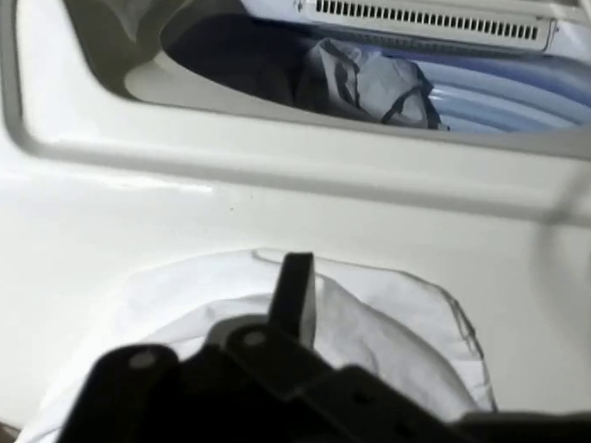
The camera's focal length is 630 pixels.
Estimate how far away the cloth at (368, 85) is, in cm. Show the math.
Physical size ≈ 20.1 cm
Edges: (302, 70), (430, 100)
Size in pixels = √((430 − 302)² + (100 − 70)²) = 131 px
Depth = focal length × physical size ÷ size in pixels = 630 × 20.1 ÷ 131 = 96.7 cm
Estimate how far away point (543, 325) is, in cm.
44.3
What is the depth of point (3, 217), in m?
0.454
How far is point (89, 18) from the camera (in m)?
0.472
